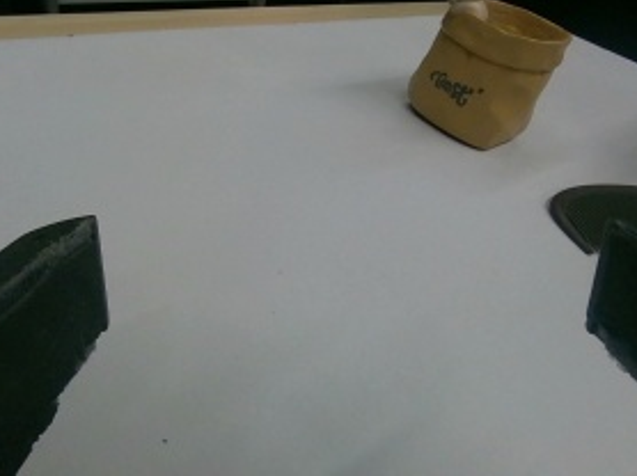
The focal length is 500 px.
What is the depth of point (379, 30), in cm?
48.6
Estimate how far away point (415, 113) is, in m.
0.356
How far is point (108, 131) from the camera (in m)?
0.267
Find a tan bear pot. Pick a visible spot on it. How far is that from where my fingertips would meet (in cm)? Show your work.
Where the fingertips would meet: pixel (345, 234), depth ≈ 11.4 cm
Tan bear pot: pixel (482, 74), depth ≈ 30.4 cm
Ahead = object depth - fingertip depth = 30.4 - 11.4 = 19.0 cm
Right of the fingertips ≈ 10.1 cm
Down from the fingertips ≈ -8.6 cm
Total distance = √(ahead² + right² + down²) = √(19.0² + 10.1² + (-8.6)²) = 23.2 cm
